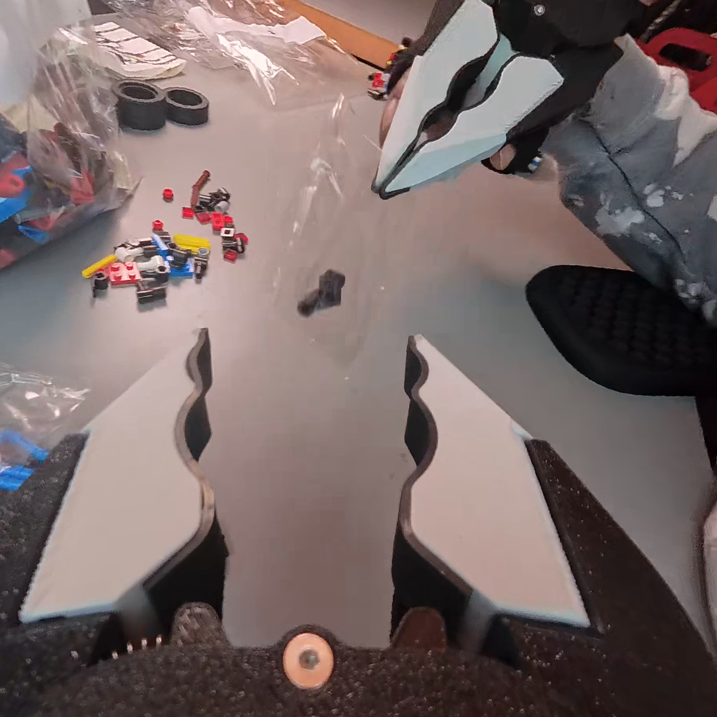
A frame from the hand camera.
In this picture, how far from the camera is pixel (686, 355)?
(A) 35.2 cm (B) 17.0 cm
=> (A)
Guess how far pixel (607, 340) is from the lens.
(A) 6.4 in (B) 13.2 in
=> (B)
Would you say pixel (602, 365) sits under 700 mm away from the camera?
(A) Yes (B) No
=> (A)
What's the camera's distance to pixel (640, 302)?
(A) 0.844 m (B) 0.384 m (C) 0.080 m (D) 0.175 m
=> (B)
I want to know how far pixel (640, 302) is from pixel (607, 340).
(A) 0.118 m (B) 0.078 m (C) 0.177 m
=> (B)
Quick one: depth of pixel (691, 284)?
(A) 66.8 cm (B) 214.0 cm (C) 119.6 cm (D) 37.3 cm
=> (D)
